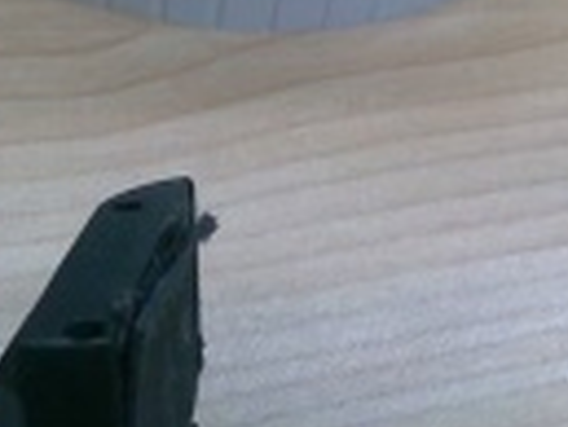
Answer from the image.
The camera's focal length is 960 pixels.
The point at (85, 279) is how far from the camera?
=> 8.2 centimeters
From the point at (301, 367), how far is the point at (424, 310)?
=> 2.3 centimeters
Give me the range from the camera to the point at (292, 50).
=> 17.7 centimeters
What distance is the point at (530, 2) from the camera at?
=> 19.8 centimeters
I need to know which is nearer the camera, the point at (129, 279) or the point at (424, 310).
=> The point at (129, 279)
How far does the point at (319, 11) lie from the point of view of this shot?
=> 17.7 centimeters
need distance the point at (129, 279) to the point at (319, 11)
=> 10.7 centimeters
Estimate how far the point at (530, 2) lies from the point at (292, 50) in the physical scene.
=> 5.6 centimeters
